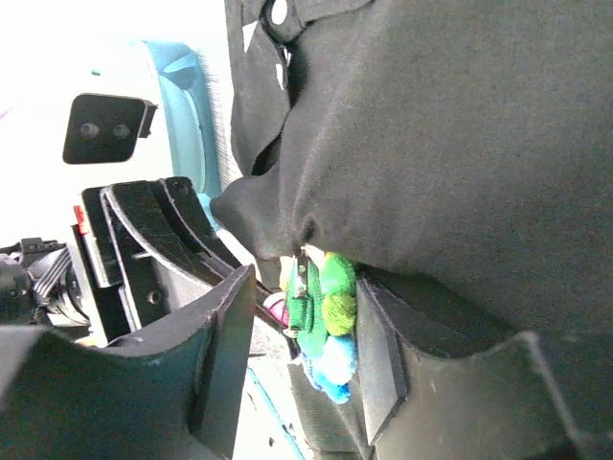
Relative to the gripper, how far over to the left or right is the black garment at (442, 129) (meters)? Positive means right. 0.045
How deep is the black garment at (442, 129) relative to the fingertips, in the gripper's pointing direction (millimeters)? 18
